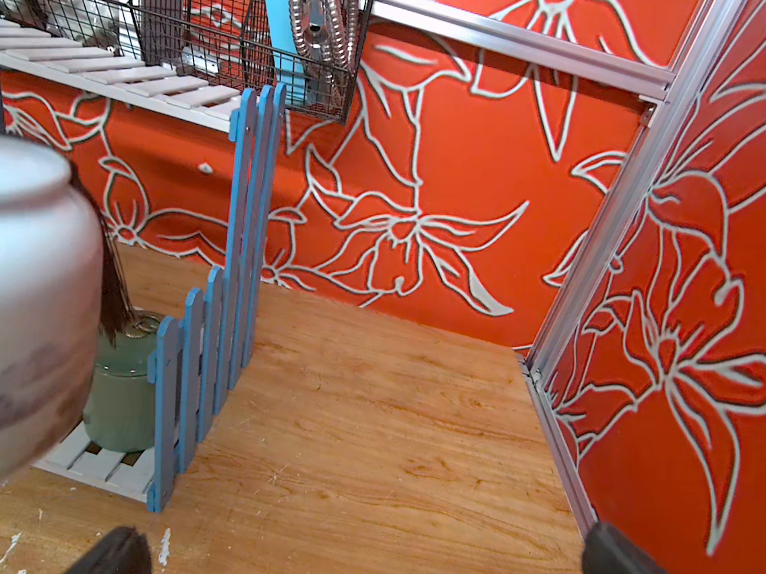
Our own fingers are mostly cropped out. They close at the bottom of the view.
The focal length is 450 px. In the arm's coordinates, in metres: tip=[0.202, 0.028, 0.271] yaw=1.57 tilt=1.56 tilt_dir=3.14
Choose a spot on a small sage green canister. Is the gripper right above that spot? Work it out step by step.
Small sage green canister: pixel (121, 401)
Going straight down, the gripper lands: below the image
Gap right in the image ≈ -0.151 m
Gap up in the image ≈ 0.215 m
Image right, in the arm's axes = (cos(yaw), sin(yaw)) = (cos(1.57), sin(1.57)) = (0.001, 1.000)
Image up, in the arm's axes = (-sin(yaw), cos(yaw)) = (-1.000, 0.001)
Move = gap right × image right + gap up × image up = -0.151 × (0.001, 1.000) + 0.215 × (-1.000, 0.001) = (-0.215, -0.151) m
New position = tip + move = (0.202, 0.028) + (-0.215, -0.151) = (-0.013, -0.123) m
Length of the move = √((-0.215)² + (-0.151)²) = 0.263 m
Lined up (within 0.02 m)? 0.263 ≥ 0.02, so no
